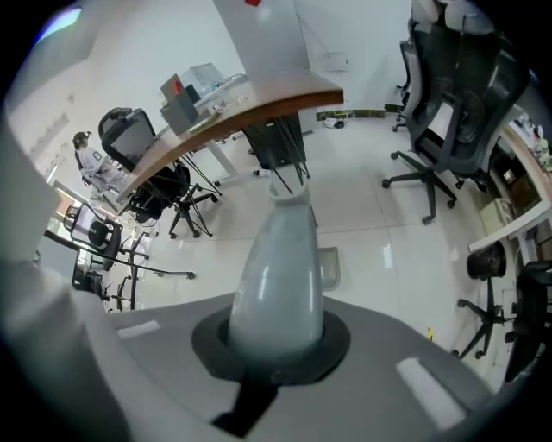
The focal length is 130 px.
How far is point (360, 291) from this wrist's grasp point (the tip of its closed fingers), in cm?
76.9

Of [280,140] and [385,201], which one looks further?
[280,140]

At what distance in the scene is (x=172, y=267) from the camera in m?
1.03

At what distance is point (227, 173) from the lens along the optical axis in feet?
4.30

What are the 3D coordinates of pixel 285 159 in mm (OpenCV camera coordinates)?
(68, -557, 1095)

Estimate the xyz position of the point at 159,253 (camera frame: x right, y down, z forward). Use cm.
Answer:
(-134.7, 36.0, 116.4)

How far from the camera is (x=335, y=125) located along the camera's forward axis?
124.1cm

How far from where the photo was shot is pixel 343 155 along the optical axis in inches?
41.37

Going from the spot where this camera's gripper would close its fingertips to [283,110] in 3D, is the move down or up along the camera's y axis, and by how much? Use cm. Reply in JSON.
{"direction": "up", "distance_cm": 25.1}

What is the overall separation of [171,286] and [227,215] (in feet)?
2.85

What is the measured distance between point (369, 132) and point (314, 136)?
64.7cm

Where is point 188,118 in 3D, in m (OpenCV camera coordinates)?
(-0.250, -0.290, 0.267)

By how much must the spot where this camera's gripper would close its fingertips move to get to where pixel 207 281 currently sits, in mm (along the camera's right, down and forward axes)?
(-528, 406, 771)

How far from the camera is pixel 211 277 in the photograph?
0.88 meters

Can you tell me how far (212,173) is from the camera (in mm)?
1423

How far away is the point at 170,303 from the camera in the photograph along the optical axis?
0.87 m

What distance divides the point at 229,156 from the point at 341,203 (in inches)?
55.82

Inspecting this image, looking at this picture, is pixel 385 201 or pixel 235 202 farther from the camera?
pixel 235 202

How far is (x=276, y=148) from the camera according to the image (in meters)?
1.00

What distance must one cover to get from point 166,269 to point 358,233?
1695 mm

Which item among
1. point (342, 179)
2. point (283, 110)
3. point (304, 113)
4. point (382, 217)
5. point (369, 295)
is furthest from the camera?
point (304, 113)

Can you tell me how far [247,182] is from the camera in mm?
1209

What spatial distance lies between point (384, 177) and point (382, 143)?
512 millimetres

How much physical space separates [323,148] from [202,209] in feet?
4.52

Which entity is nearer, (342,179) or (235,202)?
(342,179)

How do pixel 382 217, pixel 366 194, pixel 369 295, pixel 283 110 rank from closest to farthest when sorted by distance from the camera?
1. pixel 283 110
2. pixel 369 295
3. pixel 382 217
4. pixel 366 194

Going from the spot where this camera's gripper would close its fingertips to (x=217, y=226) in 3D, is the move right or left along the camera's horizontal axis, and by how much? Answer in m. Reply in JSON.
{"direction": "left", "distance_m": 0.510}
